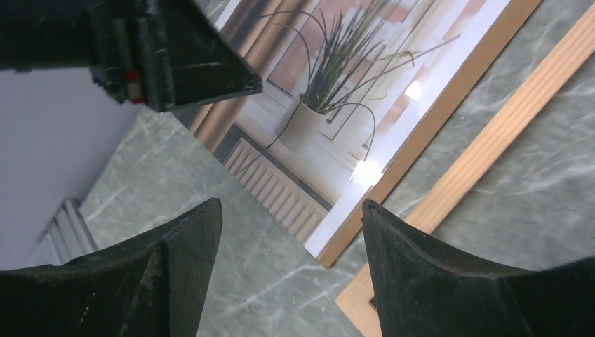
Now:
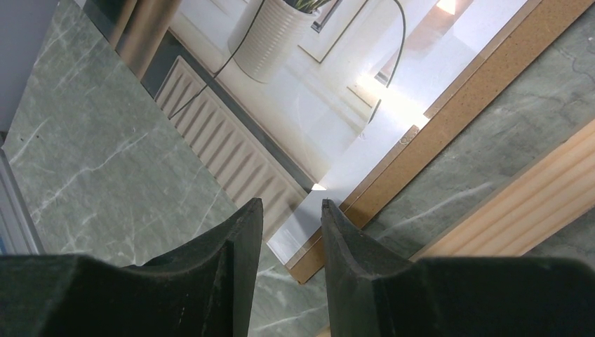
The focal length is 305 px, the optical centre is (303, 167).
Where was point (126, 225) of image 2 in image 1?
hidden
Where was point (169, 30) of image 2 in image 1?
[235, 123]
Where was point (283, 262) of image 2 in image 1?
[315, 256]
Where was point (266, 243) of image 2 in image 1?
[303, 245]
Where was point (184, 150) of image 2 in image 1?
[245, 196]
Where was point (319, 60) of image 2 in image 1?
[331, 138]
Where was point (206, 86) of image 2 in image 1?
[261, 154]
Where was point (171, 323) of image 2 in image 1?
on the gripper
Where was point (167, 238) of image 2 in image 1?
[231, 257]
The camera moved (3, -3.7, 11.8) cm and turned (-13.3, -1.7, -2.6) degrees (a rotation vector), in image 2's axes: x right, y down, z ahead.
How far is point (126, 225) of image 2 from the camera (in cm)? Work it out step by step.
In image 1: hidden, so can't triangulate
Depth by eye ≈ 24.5 cm
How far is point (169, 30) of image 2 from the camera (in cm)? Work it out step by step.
In image 1: (235, 123)
Lens distortion: small
Corrected for the turn = (235, 123) rotated by (13.3, 1.7, 2.6) degrees = (244, 44)
Disparity in x = 244 − 169 = 75 px
Pixels from centre = 244 − 303 = -59 px
Depth = (focal length × move right − pixels from centre × move ahead) ÷ disparity = (305 × 3 − (-59) × 11.8) ÷ 75 = (915 − (-696.2)) ÷ 75 = 1611.2 ÷ 75 = 21.5 cm
